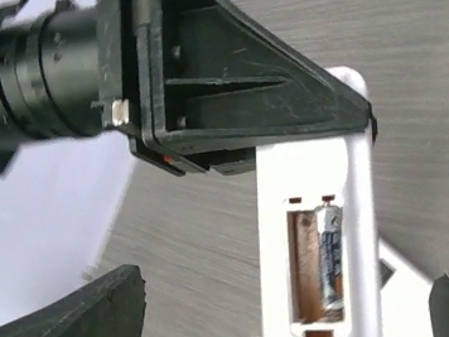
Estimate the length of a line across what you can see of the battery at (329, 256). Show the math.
Real size ~ 4.3 cm
Opposite edges: (328, 205), (331, 313)
Size in the image = sqrt((331 - 328)**2 + (313 - 205)**2) = 108 px
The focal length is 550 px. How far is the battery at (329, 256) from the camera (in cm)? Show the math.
Distance = focal length * real size / size in the image = 550 * 4.3 / 108 = 21.9 cm
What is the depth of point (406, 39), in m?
0.470
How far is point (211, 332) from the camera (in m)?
0.518
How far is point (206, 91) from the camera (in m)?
0.219
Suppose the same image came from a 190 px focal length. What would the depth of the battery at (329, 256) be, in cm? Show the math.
Distance = focal length * real size / size in the image = 190 * 4.3 / 108 = 7.6 cm
